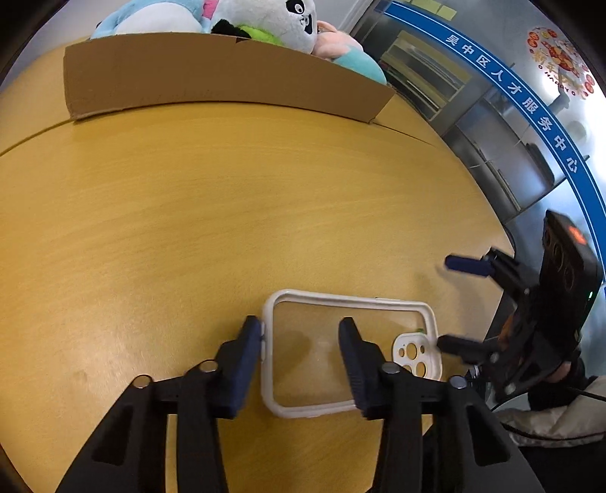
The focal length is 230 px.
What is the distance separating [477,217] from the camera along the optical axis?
40.3 centimetres

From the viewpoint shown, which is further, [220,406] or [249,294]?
[249,294]

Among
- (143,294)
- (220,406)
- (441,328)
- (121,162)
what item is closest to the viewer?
(220,406)

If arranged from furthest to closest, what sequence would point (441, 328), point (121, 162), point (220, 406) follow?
point (441, 328)
point (121, 162)
point (220, 406)

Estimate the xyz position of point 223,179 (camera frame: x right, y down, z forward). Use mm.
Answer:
(-56, -59, 159)

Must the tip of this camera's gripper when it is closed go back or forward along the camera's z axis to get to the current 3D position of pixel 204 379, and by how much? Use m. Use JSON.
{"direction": "back", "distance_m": 0.063}

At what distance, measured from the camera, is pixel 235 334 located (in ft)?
0.389

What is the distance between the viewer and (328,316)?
144 mm

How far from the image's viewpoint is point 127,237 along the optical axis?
11.3cm

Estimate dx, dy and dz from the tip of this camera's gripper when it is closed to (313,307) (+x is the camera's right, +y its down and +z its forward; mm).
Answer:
(9, -4, 12)

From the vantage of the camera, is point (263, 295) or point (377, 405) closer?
point (377, 405)

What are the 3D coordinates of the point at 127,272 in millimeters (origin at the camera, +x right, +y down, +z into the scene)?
(-98, 7, 106)

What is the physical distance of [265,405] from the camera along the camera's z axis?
0.103 m

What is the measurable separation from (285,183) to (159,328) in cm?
14.1

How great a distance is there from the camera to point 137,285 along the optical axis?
0.106 meters

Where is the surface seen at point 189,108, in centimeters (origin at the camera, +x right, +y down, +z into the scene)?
(-11.2, -15.4, 18.1)

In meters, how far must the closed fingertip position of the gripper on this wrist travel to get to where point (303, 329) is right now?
0.008

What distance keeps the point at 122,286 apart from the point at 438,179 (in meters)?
0.484

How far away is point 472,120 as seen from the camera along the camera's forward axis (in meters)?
0.542

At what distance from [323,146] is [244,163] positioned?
104 millimetres

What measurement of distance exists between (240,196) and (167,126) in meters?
0.110

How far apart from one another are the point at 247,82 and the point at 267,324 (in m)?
0.234

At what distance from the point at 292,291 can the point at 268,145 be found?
14.1 centimetres

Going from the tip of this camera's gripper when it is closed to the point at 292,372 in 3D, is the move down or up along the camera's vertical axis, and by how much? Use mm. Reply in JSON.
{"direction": "down", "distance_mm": 29}

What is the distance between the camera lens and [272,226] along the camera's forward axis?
0.519ft

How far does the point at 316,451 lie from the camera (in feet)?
0.325

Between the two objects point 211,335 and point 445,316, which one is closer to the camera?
point 211,335
